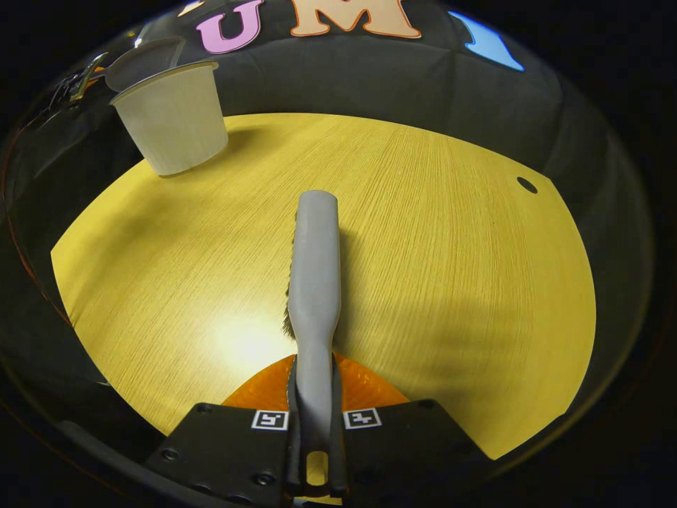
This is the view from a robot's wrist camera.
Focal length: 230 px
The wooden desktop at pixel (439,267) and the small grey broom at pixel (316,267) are 12 centimetres apart.
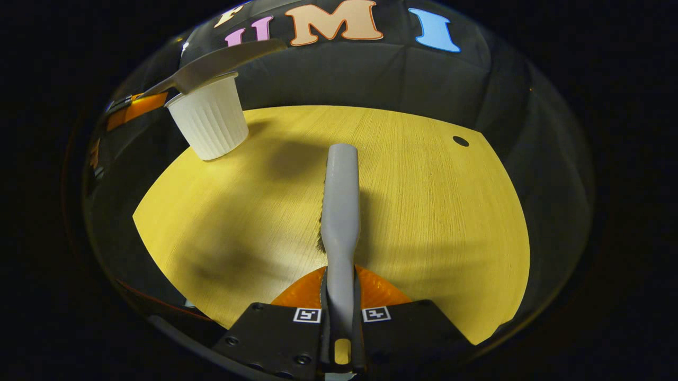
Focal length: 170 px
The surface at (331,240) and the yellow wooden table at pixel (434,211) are 15 centimetres apart.
